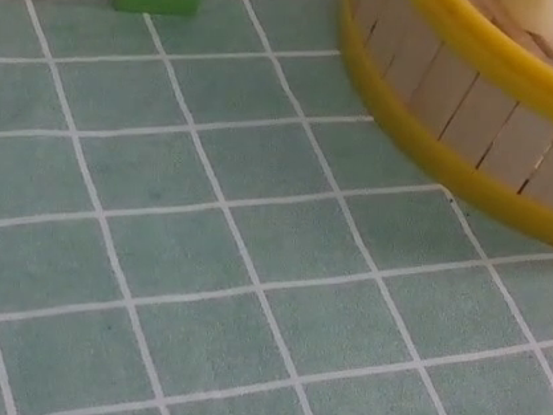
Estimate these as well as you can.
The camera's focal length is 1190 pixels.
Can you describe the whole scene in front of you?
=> Most of my view is a muted green surface crossed by white grid lines. At the upper right is part of a round container with pale slatted sides and yellow bands, and something pale is partly visible inside it. A small part of a bright green object shows at the top edge, towards the left.
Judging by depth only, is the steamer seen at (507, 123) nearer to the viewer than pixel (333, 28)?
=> Yes.
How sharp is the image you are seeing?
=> Slightly soft and grainy
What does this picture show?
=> It shows a green surface with a white grid pattern, with part of a round, yellow-rimmed slatted container at the upper right and the edge of a bright green object at the top.
